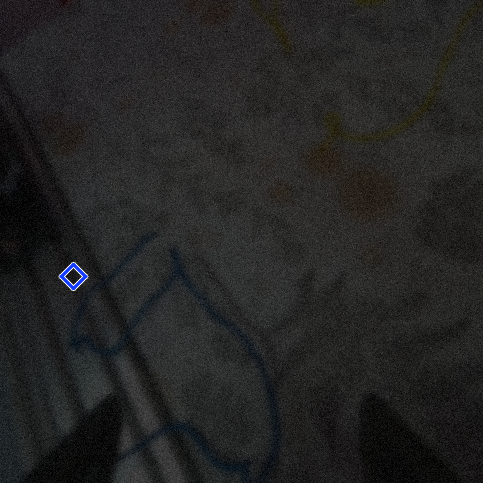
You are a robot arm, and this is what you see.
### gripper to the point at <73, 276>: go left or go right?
left

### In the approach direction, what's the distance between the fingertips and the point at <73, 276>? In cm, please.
15

